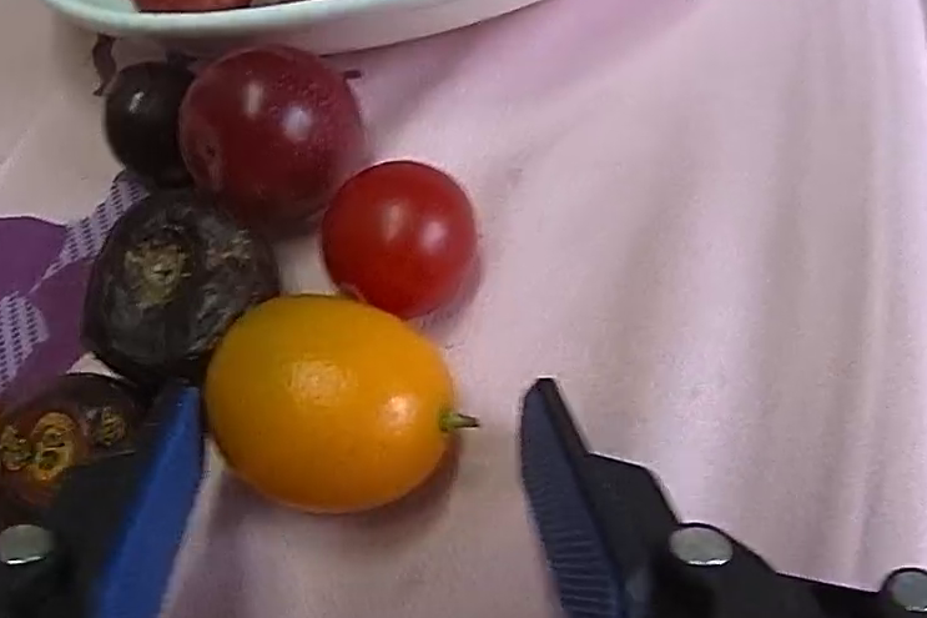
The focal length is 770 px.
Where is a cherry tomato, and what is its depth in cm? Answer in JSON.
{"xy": [399, 235], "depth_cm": 13.7}
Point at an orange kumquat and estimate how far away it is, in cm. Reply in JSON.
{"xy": [331, 400], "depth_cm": 11.1}
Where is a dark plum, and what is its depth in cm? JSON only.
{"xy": [147, 120], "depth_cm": 17.7}
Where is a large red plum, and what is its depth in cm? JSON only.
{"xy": [271, 134], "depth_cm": 15.1}
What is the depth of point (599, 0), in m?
0.196
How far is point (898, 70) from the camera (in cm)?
15.2
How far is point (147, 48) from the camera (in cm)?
23.8
